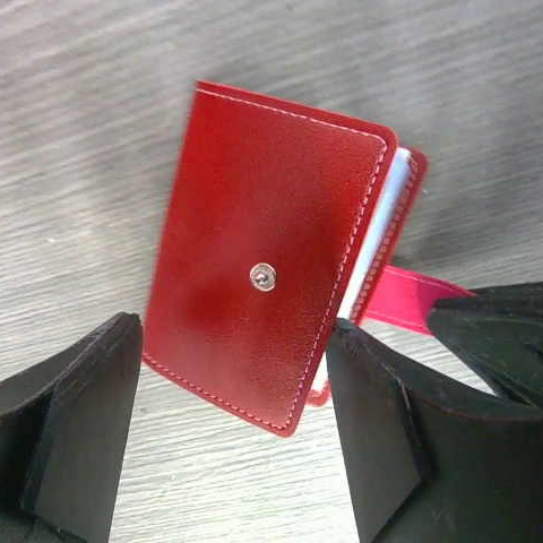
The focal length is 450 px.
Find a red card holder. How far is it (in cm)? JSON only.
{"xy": [279, 180], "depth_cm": 13.4}
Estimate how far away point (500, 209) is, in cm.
16.3
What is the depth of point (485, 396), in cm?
8.1
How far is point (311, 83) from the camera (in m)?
0.153
